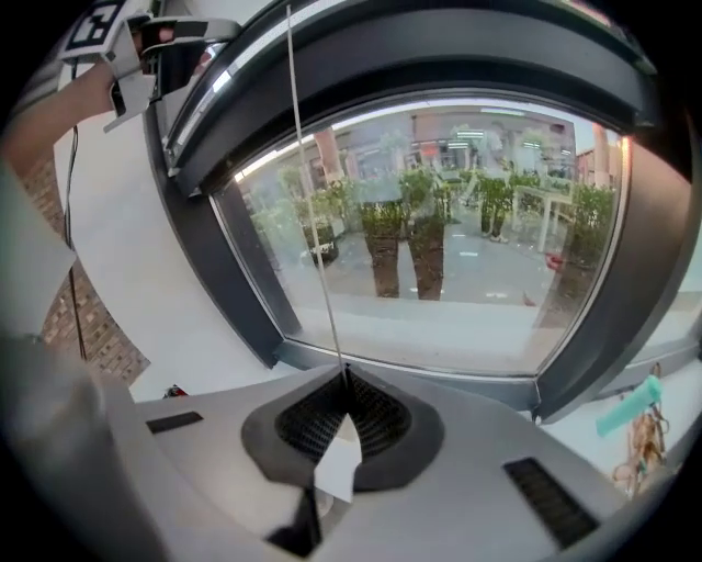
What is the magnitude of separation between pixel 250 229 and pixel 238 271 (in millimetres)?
138

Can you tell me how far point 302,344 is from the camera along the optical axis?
24.29 inches

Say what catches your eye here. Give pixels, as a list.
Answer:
- cord [313,221]

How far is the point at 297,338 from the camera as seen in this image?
0.64 meters

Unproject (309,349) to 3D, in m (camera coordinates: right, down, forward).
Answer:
(-0.153, 0.247, 0.582)

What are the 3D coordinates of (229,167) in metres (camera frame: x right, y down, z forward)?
(-0.224, -0.214, 0.228)

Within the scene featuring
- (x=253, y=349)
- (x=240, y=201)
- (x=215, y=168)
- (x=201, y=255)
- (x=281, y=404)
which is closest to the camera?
(x=281, y=404)

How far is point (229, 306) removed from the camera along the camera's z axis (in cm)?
45.0

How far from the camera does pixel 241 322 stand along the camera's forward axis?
0.49m

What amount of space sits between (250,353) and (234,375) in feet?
0.35

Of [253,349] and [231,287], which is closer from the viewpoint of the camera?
[231,287]

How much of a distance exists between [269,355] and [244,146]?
66.2cm

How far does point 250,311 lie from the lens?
1.692 feet

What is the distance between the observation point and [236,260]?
1.463 feet

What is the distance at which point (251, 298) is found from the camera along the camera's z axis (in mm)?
515

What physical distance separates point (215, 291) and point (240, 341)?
0.22 meters

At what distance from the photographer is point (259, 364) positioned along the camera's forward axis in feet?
1.96

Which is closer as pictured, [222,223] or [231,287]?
[222,223]
